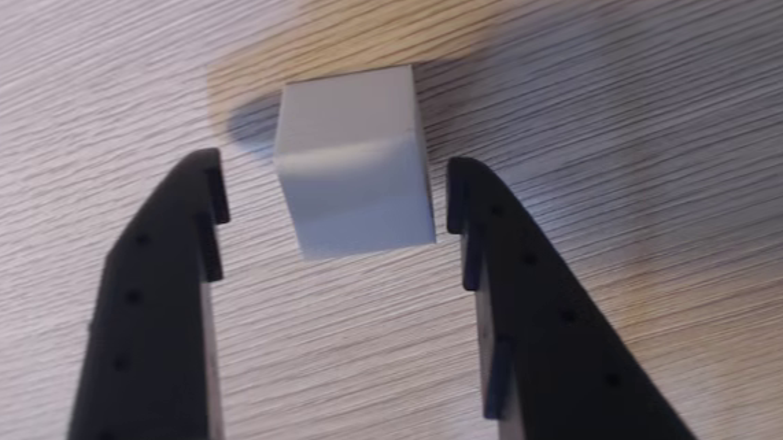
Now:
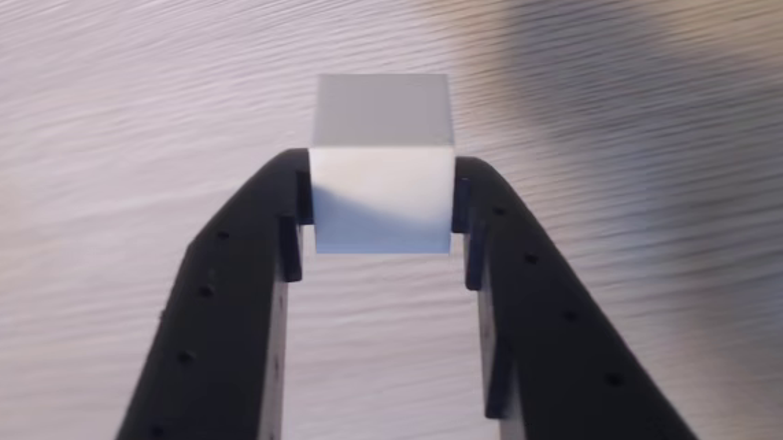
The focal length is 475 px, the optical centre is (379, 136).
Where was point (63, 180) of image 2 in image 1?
out of view
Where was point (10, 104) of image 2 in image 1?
out of view
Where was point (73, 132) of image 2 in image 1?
out of view
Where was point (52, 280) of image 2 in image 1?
out of view
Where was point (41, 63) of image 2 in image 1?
out of view
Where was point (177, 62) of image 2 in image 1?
out of view
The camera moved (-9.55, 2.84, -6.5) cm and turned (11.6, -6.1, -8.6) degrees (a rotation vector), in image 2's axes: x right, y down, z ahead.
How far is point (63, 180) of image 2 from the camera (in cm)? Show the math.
Match in image 1: out of view, so can't triangulate
Depth ≈ 21.5 cm
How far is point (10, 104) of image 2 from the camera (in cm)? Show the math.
Match in image 1: out of view, so can't triangulate
Depth ≈ 21.4 cm
